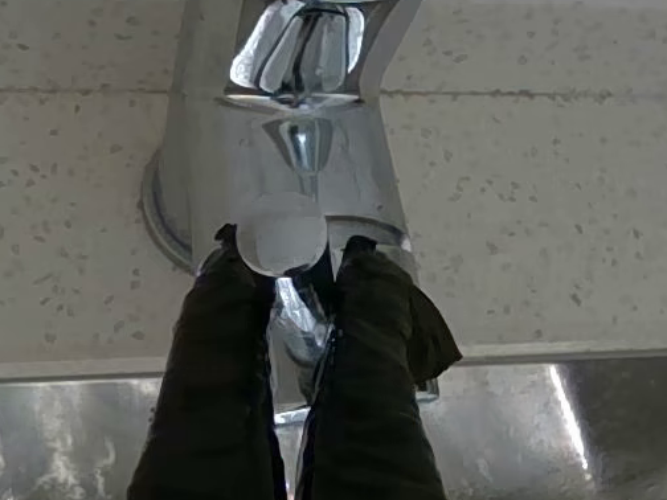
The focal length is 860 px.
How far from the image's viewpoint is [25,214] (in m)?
0.25

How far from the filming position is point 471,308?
10.85 inches

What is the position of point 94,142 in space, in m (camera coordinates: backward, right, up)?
(-0.263, -0.073, 0.033)

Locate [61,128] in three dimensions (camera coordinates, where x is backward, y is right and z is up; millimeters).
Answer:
(-262, -84, 38)

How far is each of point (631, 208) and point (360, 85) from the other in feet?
0.47

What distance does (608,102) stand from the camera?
1.055 ft

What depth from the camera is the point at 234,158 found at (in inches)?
7.25

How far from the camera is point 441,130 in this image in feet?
0.99

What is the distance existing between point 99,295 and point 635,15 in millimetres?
198

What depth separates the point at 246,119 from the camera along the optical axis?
186 mm

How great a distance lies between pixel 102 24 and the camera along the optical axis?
0.851 feet

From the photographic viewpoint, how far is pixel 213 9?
18.1cm

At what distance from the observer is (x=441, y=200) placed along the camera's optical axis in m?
0.29

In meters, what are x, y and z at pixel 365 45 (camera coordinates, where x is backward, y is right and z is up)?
(-0.185, 0.006, 0.041)

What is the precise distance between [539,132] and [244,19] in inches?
6.19
